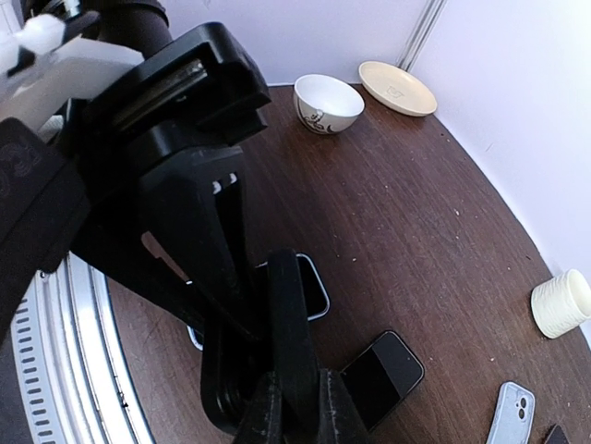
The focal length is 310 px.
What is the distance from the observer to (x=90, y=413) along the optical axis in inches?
8.33

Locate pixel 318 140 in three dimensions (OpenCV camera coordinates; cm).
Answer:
(2.9, -12.9, 49.9)

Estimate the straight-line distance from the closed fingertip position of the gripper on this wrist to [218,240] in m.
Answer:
0.06

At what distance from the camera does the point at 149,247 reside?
333 mm

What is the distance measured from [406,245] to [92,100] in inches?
16.41

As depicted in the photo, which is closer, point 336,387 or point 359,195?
point 336,387

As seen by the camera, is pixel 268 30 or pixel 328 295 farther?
pixel 268 30

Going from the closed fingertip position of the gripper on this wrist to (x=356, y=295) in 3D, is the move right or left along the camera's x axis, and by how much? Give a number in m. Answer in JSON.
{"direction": "right", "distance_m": 0.066}

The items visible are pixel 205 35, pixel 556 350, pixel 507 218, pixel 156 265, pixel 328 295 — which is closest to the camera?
pixel 205 35

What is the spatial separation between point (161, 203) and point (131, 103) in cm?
3.0

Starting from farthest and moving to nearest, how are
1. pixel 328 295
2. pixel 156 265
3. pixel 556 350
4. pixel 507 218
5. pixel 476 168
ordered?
pixel 476 168
pixel 507 218
pixel 556 350
pixel 328 295
pixel 156 265

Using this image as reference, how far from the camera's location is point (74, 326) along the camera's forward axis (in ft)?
0.83

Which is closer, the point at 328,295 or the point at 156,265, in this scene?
the point at 156,265

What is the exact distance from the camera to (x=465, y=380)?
328mm

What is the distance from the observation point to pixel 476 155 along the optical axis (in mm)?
634

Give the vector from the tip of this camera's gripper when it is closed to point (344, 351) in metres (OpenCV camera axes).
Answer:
(0.047, 0.088, 0.227)

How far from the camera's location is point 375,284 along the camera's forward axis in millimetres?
377

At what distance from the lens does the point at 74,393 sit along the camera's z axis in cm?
21.6

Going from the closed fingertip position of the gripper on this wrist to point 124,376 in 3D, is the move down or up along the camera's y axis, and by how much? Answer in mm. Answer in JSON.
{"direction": "down", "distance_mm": 97}

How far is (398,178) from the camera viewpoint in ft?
1.64

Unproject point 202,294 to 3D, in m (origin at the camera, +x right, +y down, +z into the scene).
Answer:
(-0.036, 0.027, 0.110)

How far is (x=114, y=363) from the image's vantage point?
24.8 centimetres

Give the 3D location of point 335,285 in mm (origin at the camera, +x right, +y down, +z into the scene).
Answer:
(42, 77, 363)

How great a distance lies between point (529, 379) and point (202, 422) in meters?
0.46

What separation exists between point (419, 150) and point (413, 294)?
1.007 feet

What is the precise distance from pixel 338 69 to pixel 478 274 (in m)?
0.53

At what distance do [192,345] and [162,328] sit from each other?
0.116ft
